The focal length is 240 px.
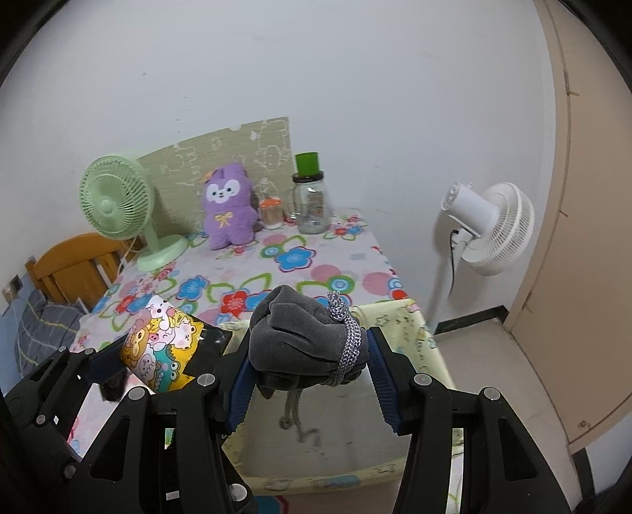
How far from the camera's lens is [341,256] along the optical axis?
0.477 meters

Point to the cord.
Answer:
[294, 419]

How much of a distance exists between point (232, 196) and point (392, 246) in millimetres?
517

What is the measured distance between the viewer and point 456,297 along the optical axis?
95.5 centimetres

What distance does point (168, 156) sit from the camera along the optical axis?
0.545 m

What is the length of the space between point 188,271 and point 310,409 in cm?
42.0

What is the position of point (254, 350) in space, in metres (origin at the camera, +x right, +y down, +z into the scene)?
(-0.024, 0.032, 0.093)

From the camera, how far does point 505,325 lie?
3.343 feet

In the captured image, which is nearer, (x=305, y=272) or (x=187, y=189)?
(x=305, y=272)

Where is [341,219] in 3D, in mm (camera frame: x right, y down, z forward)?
(71, -133, 621)

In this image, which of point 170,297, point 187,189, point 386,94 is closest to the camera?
point 170,297

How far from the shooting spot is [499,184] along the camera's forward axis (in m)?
0.524

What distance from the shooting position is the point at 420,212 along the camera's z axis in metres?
0.709

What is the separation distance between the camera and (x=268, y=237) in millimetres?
588

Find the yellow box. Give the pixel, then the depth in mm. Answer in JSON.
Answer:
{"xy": [419, 340], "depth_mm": 197}

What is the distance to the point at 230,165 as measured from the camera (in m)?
0.575

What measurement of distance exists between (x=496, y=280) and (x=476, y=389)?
0.516 m

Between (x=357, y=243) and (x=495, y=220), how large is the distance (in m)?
0.401
